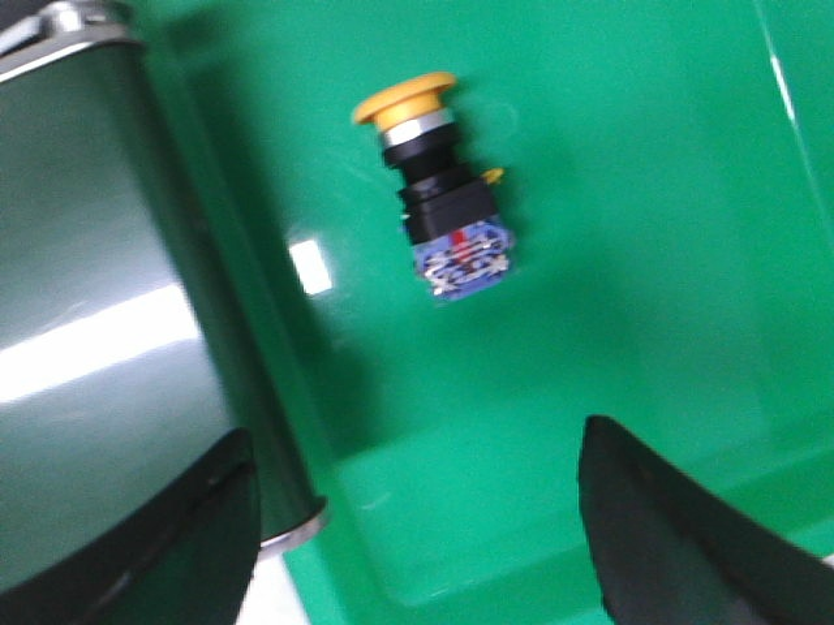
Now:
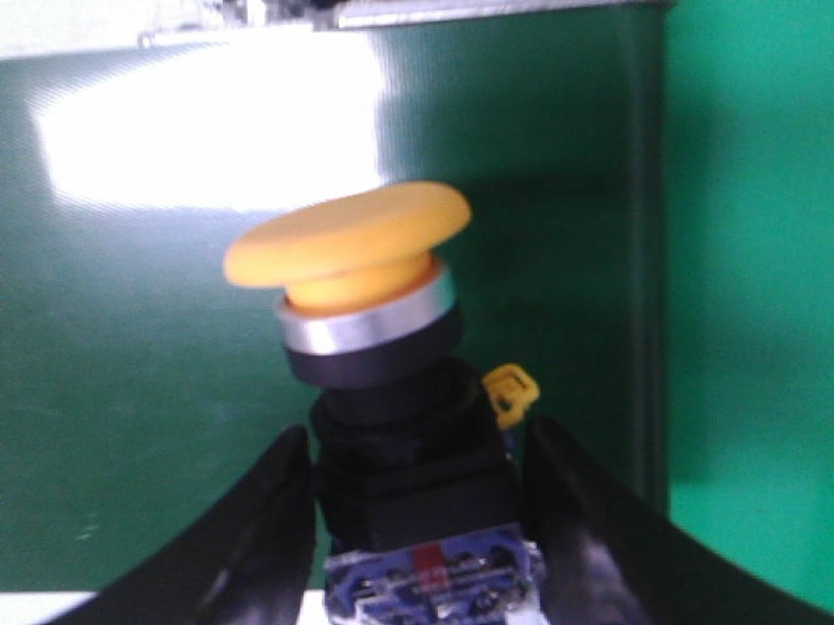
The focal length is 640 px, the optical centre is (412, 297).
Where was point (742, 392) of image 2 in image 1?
[409, 343]
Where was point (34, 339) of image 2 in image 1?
out of view
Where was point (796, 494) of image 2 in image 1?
[491, 415]
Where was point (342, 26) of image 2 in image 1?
out of view
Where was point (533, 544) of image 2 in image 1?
on the gripper
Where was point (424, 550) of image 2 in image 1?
moved
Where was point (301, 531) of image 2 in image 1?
on the gripper
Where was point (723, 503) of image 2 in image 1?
[435, 444]
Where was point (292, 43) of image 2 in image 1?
out of view
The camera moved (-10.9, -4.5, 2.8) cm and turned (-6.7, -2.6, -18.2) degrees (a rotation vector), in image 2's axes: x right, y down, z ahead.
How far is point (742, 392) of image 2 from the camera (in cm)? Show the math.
Same point in image 1: (409, 343)
Lens distortion: small
Without the rotation = (409, 343) rotated by (6.7, 2.6, 18.2) degrees = (435, 271)
Disparity in x = 435 - 742 = -307 px
Pixels from centre = 435 - 412 = 23 px
Depth = (focal length * move right - pixels from centre * move ahead) / disparity = (640 * (-10.9) - 23 * 2.8) / (-307) = (-6976 - 64.4) / (-307) = -7040.4 / (-307) = 22.9 cm
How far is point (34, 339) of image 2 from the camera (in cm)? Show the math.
Same point in image 1: out of view, so can't triangulate
Estimated depth ~ 17.5 cm
